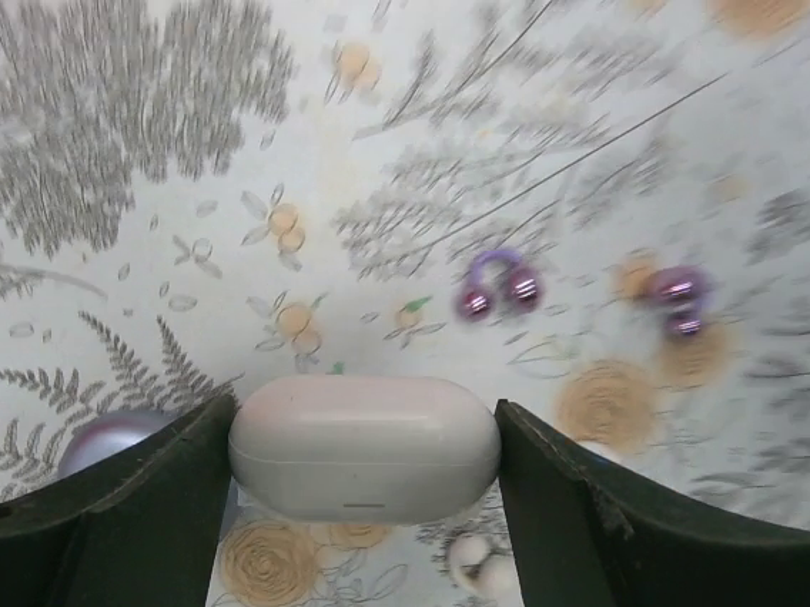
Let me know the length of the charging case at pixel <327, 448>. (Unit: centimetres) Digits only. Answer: 6.3
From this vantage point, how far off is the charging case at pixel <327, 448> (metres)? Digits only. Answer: 0.126
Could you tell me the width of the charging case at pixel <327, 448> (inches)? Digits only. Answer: 1.3
